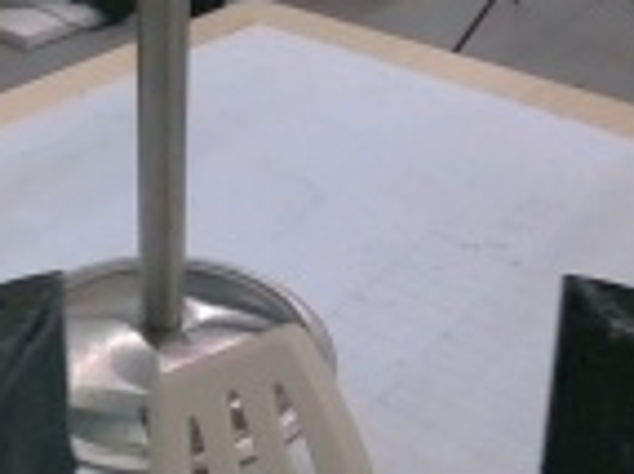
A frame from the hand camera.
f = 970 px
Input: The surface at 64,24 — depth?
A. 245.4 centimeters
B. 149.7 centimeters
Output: A.
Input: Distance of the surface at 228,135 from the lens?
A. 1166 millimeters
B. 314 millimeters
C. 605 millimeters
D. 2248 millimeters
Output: C.
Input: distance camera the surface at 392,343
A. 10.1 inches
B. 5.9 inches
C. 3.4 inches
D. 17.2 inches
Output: D.
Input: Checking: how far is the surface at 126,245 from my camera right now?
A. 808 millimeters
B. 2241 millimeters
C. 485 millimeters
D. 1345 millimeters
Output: C.
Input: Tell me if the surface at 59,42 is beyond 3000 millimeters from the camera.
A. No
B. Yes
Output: A.
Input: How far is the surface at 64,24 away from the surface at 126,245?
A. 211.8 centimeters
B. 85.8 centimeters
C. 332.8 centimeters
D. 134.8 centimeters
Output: A.
